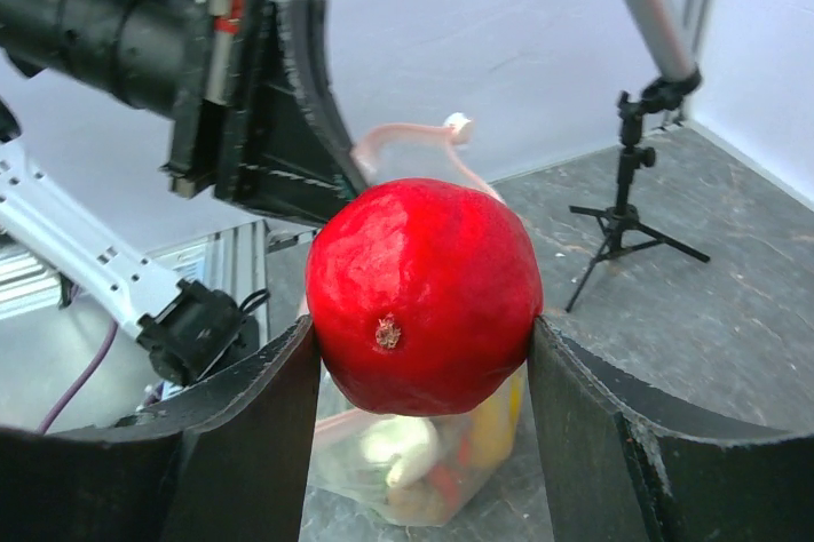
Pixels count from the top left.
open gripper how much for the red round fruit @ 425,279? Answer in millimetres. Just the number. 64
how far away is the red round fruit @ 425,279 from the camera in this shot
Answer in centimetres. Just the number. 11.8
